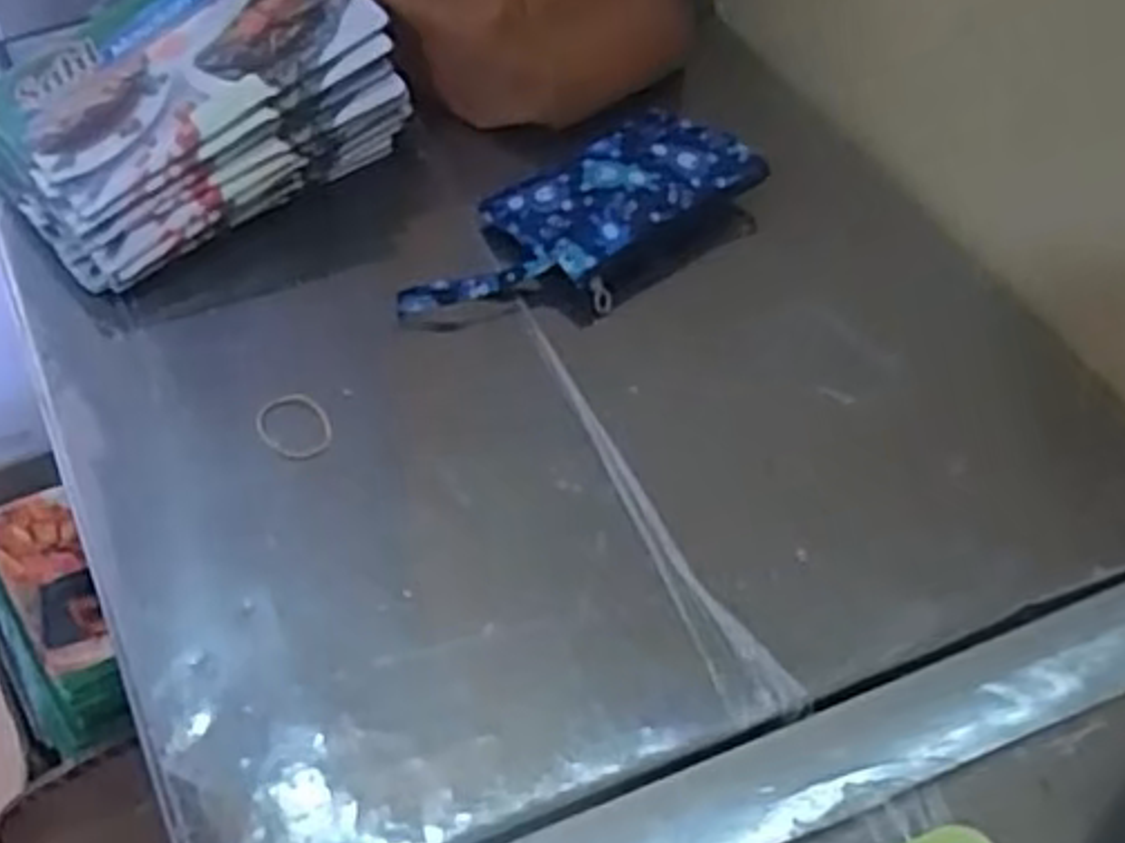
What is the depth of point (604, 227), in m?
0.855
